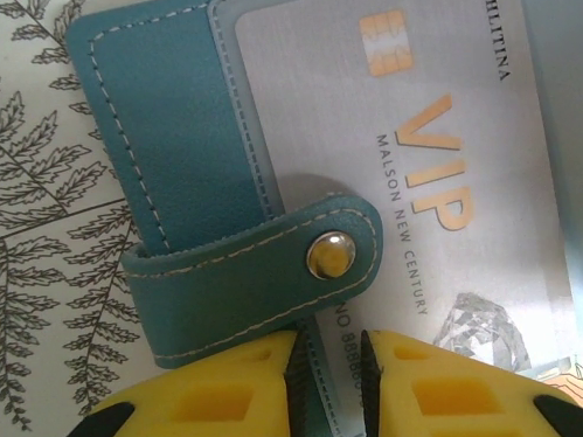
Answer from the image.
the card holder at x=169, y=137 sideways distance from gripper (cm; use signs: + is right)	-3
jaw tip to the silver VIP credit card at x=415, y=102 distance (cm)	5
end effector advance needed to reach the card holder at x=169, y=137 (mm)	7
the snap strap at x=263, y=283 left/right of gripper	left
